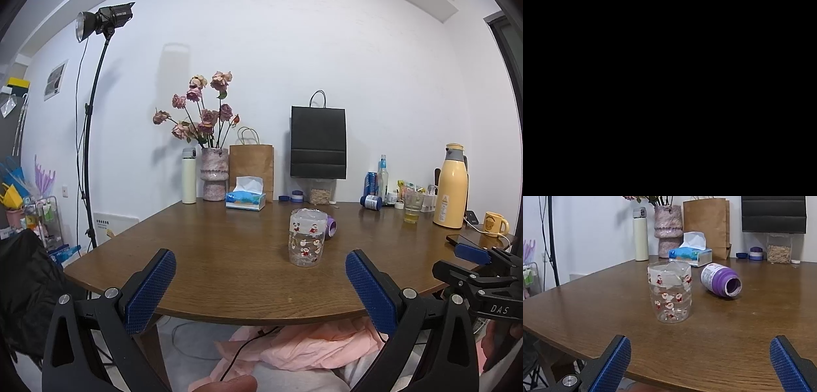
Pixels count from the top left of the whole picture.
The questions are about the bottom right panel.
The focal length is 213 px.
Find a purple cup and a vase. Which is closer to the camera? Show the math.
Purple cup: pixel (721, 281), depth ≈ 42.3 cm
Vase: pixel (668, 235), depth ≈ 90.9 cm
Compare the depths: 42.3 < 90.9
Answer: purple cup
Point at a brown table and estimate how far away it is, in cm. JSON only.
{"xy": [738, 338], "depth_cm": 29.0}
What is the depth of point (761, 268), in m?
0.726
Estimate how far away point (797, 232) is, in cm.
70.8
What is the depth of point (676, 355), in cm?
25.5
